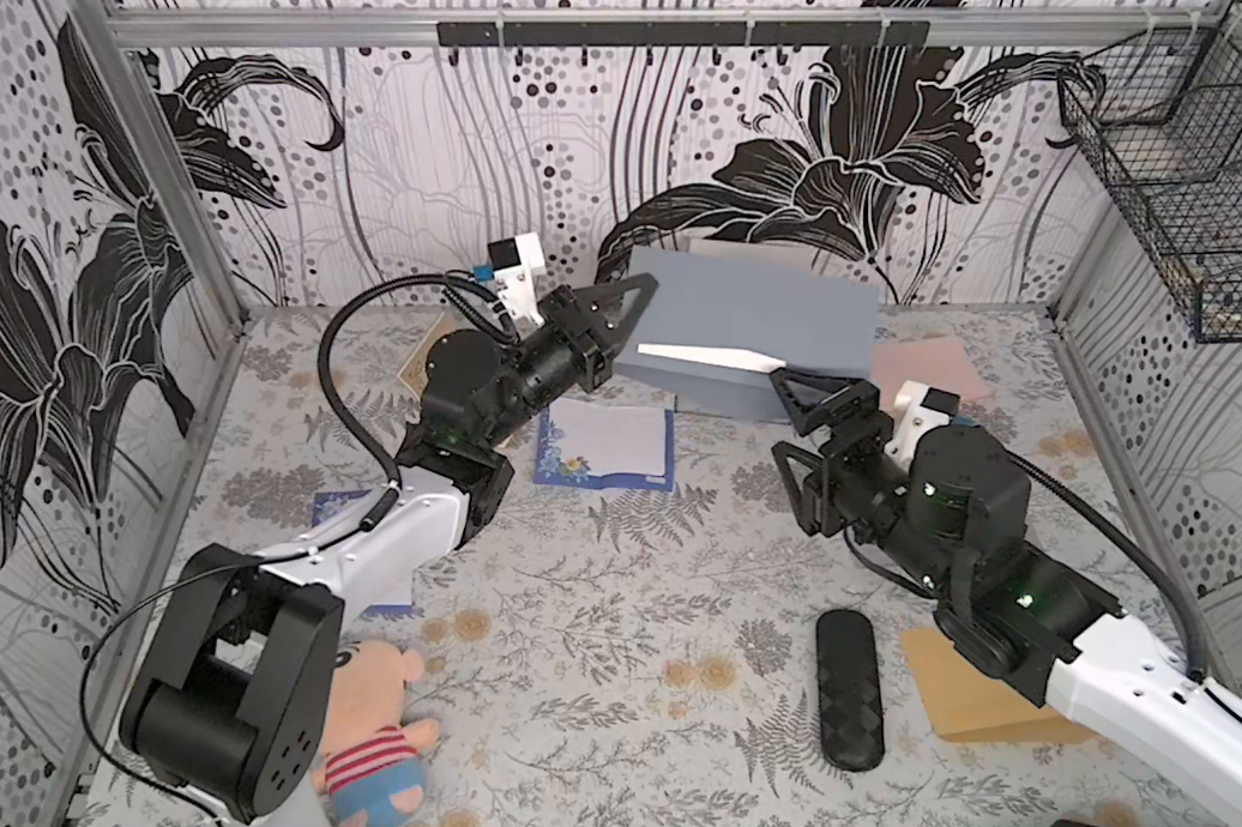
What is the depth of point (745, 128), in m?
1.065
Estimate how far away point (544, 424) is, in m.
1.091
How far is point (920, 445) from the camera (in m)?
0.570
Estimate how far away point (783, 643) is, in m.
0.926
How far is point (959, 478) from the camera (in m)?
0.547
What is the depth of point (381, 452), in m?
0.658
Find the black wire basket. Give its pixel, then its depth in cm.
(1240, 171), 91.2 cm
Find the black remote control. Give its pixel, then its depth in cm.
(845, 637), 90.7 cm
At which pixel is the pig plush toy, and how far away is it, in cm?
(368, 776), 78.1 cm
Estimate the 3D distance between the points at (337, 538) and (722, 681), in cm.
49.6
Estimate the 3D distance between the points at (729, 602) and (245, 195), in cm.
78.0
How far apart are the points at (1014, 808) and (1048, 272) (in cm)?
73.6
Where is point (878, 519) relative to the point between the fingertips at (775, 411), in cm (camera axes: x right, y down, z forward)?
5.2, 7.5, -11.4
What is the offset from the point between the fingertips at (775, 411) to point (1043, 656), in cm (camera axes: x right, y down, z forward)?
11.9, 14.2, -21.9
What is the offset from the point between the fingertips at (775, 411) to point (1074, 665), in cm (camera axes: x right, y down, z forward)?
13.4, 14.5, -22.6
